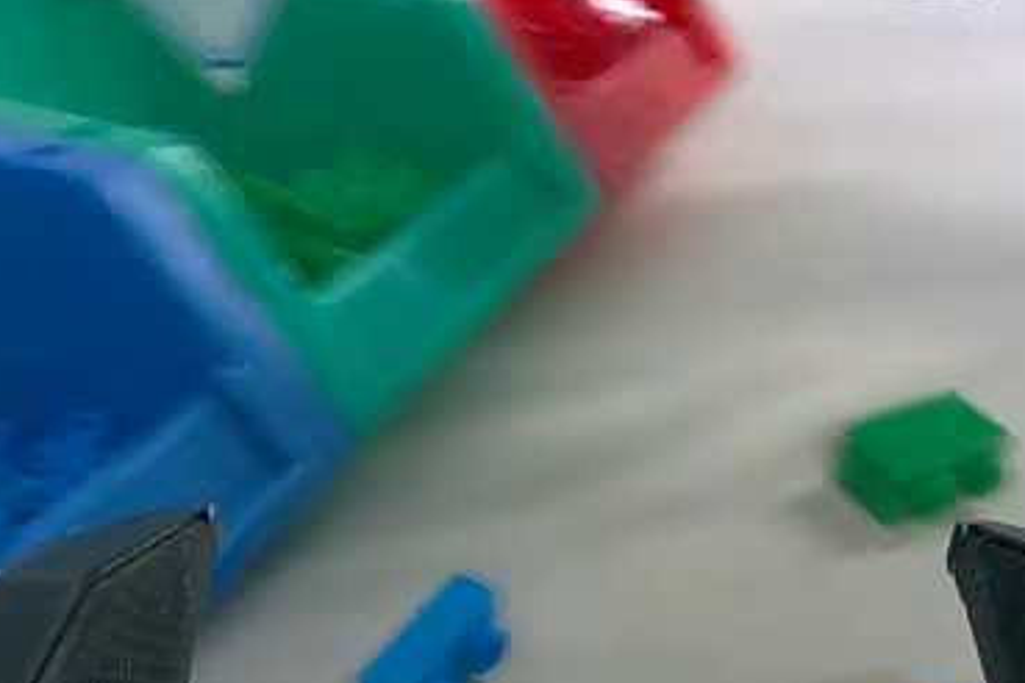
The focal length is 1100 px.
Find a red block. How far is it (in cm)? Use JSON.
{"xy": [601, 15], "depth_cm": 37.5}
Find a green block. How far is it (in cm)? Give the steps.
Position in the image: (915, 459)
Endpoints: (842, 487), (1005, 433)
Span in the image = sqrt((1005 - 842)**2 + (487 - 433)**2) = 172 px
Actual span ~ 3.7 cm
Depth = focal length * actual span / span in the image = 1100 * 3.7 / 172 = 23.7 cm
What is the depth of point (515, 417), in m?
0.255
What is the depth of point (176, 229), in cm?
19.2
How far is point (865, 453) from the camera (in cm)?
23.4
